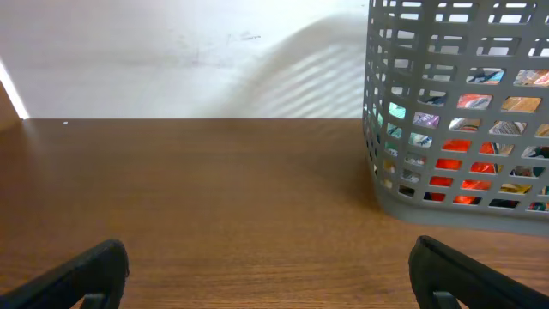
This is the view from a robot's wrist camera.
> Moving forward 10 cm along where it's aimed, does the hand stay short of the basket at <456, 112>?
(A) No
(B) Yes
(B) Yes
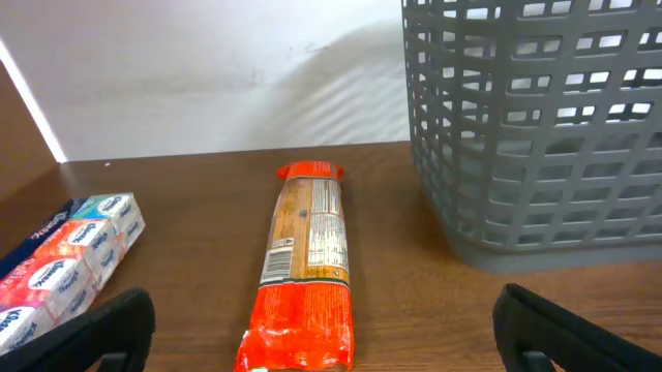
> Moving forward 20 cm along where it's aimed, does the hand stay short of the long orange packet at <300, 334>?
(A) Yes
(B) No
(B) No
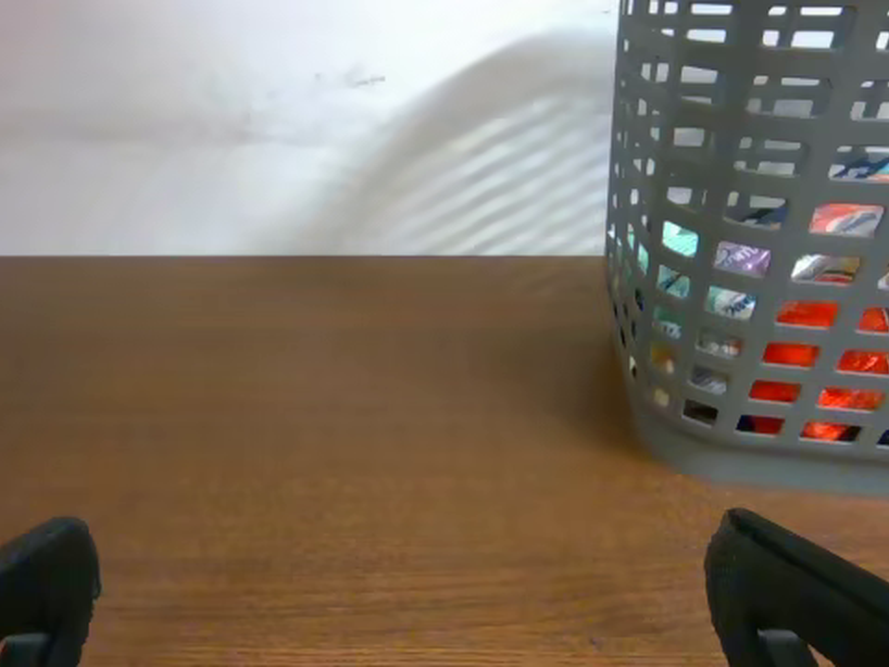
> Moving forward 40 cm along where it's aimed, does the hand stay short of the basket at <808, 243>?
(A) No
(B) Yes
(A) No
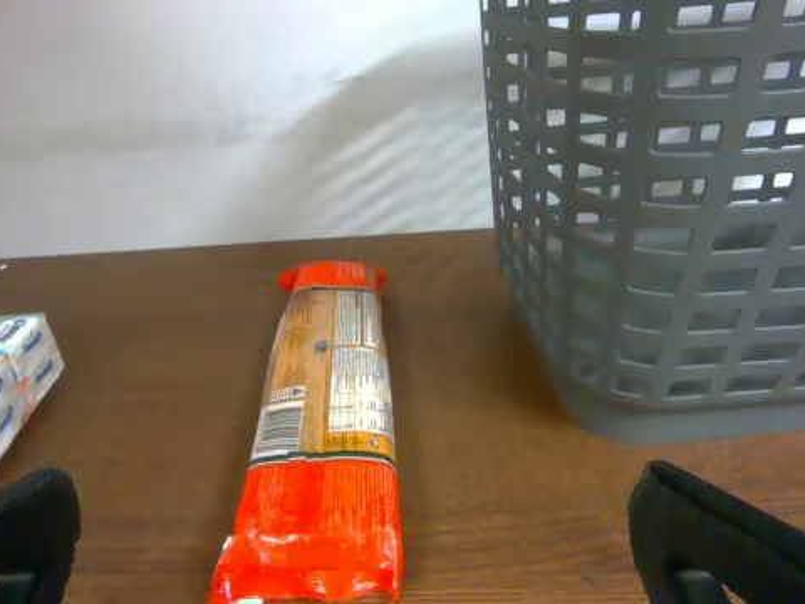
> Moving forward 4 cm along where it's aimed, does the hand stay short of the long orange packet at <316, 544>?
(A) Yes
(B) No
(A) Yes
